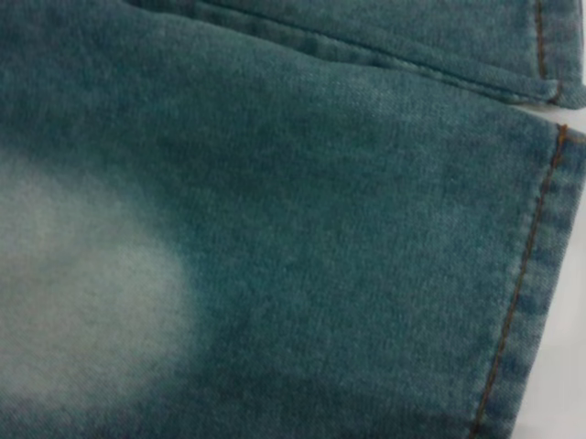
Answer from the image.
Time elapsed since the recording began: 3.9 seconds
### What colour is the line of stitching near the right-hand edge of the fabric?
The stitching is orange-brown.

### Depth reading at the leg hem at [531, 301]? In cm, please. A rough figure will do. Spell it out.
Twenty-one centimetres

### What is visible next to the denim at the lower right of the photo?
A plain white area

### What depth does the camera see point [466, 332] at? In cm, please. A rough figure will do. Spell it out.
Twenty-one centimetres

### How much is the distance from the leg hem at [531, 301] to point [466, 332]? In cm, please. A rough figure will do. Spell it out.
Three centimetres

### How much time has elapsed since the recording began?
3.9 seconds

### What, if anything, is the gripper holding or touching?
No gripper is visible in the photo, so this cannot be determined.

